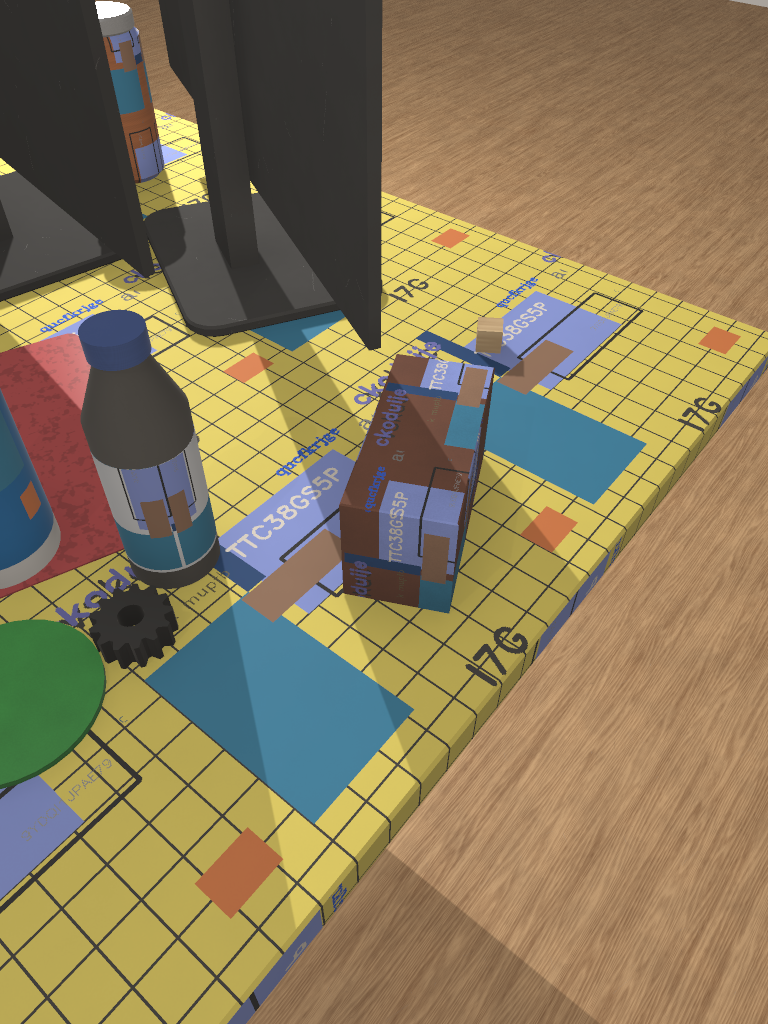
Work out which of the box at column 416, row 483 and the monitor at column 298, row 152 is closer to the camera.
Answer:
box
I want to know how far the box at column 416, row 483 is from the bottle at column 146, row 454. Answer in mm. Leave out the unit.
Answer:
135
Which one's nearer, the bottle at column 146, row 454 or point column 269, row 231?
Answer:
bottle at column 146, row 454
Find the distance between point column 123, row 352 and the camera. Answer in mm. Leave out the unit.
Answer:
355
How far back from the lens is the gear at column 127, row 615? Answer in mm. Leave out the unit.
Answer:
432
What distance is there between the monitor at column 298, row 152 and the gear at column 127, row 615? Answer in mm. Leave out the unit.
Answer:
305
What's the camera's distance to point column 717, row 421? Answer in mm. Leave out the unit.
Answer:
577
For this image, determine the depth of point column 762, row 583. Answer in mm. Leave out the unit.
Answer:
1348
